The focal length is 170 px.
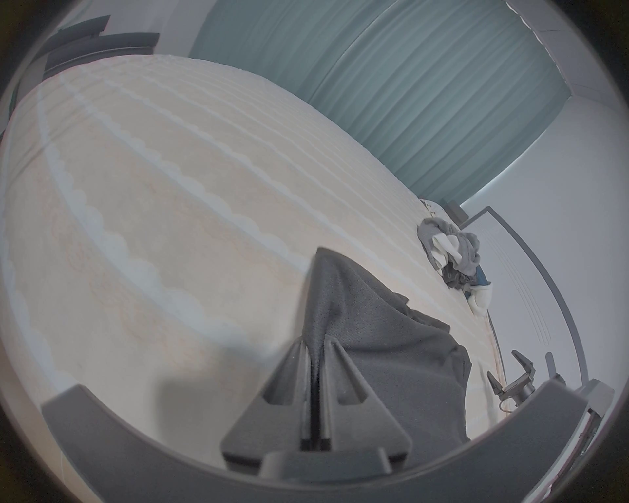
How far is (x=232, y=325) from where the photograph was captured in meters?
0.086

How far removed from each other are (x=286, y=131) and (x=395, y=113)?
1.367 meters

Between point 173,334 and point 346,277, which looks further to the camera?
point 346,277

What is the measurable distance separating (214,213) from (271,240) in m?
0.050

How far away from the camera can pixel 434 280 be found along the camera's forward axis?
34.2cm

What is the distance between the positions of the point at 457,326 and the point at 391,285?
0.276 meters

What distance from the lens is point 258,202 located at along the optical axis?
0.499ft

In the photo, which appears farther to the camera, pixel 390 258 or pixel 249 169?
pixel 390 258

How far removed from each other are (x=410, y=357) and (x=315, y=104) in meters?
1.728

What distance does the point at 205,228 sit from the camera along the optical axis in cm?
10.7

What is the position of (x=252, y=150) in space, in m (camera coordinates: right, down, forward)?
(-0.079, -0.133, 0.196)

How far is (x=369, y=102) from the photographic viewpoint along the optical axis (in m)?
1.071

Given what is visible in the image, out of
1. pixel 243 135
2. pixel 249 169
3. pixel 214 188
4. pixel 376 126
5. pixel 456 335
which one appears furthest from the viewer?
pixel 376 126

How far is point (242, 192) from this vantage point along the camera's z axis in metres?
0.147

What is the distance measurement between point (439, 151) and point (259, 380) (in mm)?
1814

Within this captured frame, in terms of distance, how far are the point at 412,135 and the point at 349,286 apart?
64.34 inches

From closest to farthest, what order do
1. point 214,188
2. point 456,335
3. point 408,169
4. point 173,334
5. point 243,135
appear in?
point 173,334, point 214,188, point 243,135, point 456,335, point 408,169

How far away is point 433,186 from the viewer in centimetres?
137.0

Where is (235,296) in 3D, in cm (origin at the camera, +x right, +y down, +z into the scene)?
(-4.7, 2.7, 9.6)

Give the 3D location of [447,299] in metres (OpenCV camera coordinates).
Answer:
(0.324, 0.115, 0.338)

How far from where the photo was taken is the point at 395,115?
1075 mm

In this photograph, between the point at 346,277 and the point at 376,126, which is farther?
the point at 376,126

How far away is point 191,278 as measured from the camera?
8.6 centimetres
